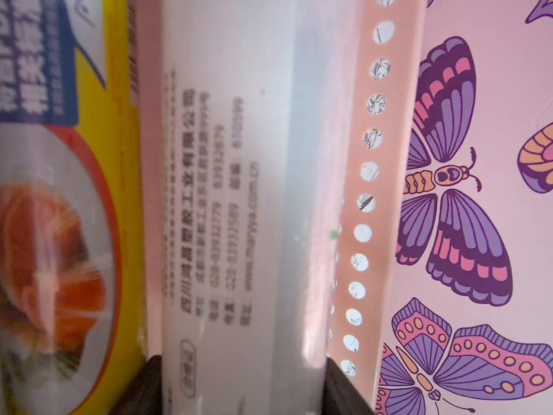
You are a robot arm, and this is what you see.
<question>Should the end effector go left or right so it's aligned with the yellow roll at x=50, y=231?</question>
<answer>left</answer>
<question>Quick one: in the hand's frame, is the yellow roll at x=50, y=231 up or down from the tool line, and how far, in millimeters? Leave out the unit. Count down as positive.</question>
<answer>-56</answer>
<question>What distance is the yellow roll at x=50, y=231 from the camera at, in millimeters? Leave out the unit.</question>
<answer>63</answer>
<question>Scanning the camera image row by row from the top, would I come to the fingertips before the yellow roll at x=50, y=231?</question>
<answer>no</answer>
